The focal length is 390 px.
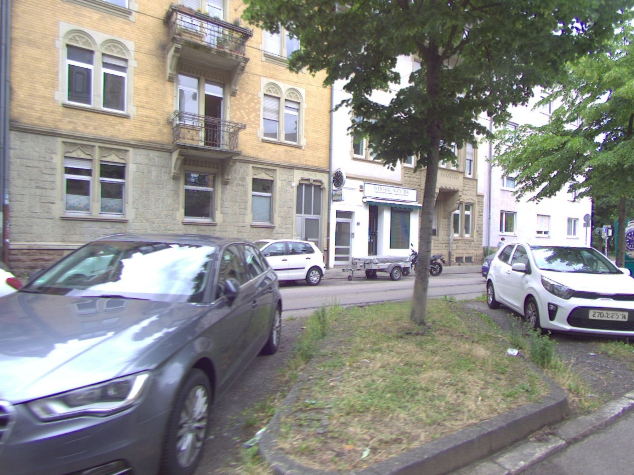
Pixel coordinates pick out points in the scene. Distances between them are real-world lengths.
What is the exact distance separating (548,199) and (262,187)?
23089mm

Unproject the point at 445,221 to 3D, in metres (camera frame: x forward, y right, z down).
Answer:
(22.88, 7.45, -0.87)

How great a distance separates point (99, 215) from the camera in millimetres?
12939

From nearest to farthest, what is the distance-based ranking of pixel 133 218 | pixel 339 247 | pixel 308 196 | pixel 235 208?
1. pixel 133 218
2. pixel 235 208
3. pixel 308 196
4. pixel 339 247

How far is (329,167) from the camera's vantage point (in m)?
18.2

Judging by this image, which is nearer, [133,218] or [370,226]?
[133,218]

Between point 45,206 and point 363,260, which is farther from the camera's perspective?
point 363,260

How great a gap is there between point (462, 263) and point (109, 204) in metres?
18.4

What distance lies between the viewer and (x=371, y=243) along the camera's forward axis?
20.4 metres

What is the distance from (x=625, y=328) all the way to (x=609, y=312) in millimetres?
291

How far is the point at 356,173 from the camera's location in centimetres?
1912

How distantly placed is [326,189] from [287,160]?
2329 mm

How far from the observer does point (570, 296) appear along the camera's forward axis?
5825 millimetres

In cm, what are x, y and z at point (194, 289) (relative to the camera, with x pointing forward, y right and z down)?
(317, -99, 41)

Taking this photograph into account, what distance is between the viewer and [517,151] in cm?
1055

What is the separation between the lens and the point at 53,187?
12.3 m

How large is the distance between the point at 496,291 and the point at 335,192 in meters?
10.6

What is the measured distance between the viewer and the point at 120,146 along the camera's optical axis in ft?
43.6

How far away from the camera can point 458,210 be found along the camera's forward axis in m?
23.9

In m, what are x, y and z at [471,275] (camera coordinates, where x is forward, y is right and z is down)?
(16.90, 6.64, 1.55)

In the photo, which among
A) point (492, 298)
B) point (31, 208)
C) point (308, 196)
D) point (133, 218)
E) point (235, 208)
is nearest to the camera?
point (492, 298)

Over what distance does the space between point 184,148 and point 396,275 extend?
8.99 m

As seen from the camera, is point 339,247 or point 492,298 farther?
point 339,247
